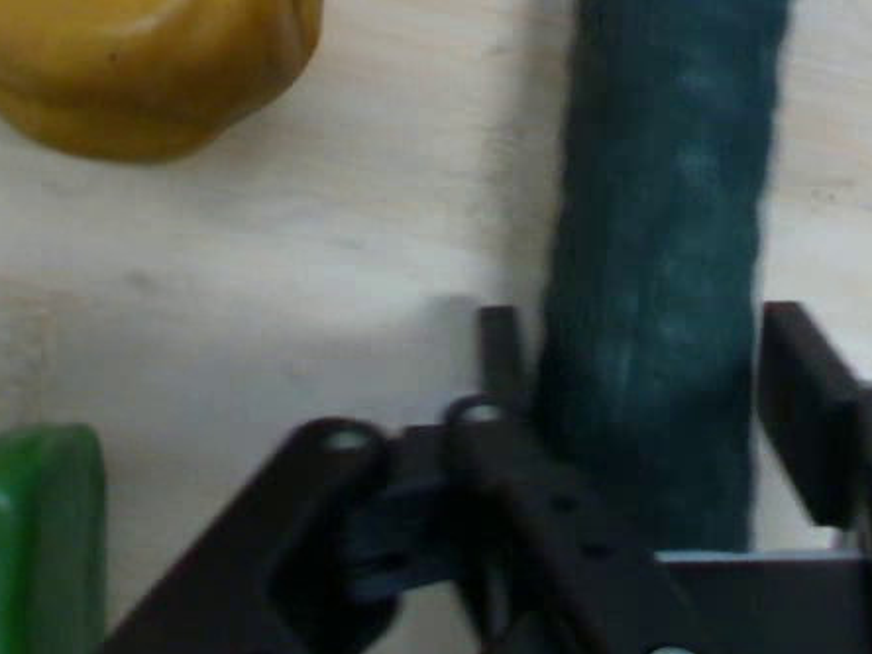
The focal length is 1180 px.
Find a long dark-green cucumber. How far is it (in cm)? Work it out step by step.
Location: (688, 158)
Edge pixels: (564, 140), (769, 158)
Span in the image = sqrt((769 - 564)^2 + (158 - 140)^2) = 206 px
Real span ≈ 3.0 cm
Depth = focal length * real span / span in the image = 1180 * 3.0 / 206 = 17.2 cm
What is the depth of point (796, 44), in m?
0.212
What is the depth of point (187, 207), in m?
0.200
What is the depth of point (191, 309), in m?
0.199
